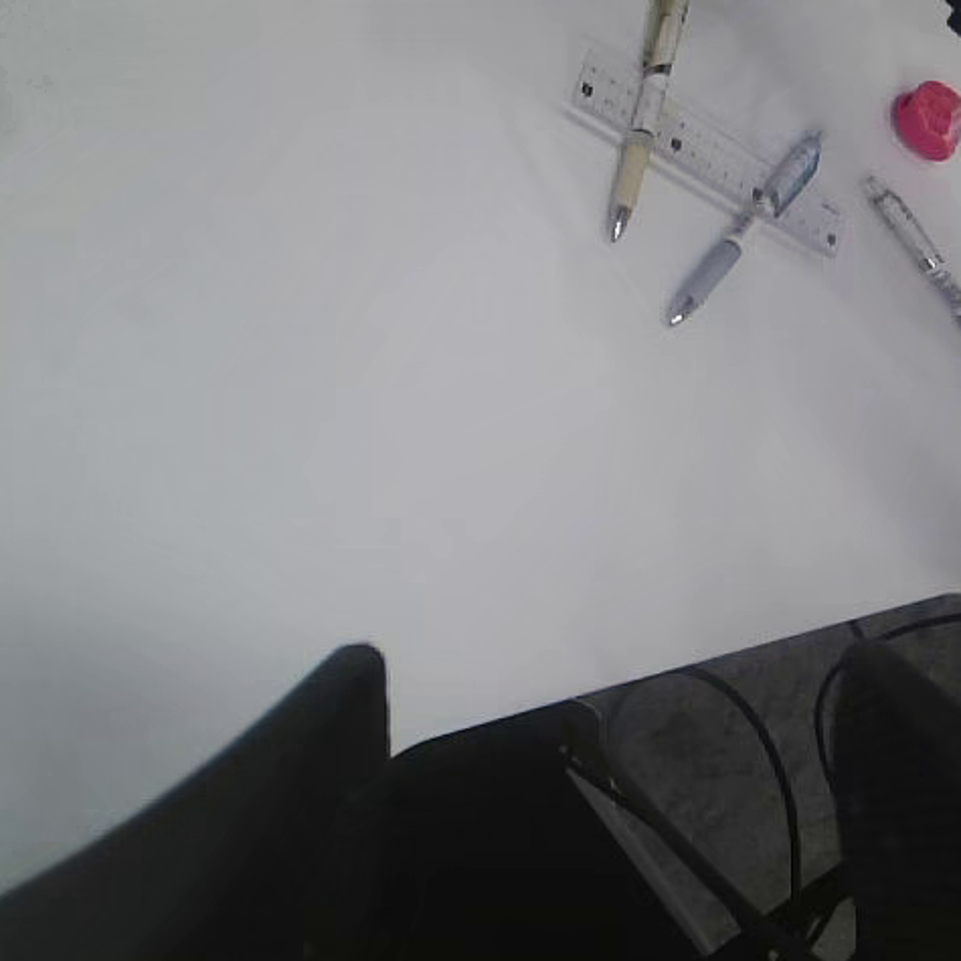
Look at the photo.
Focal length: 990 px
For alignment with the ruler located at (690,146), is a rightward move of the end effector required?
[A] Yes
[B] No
[A] Yes
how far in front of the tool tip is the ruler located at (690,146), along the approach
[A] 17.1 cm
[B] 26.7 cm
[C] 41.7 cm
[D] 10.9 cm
[C] 41.7 cm
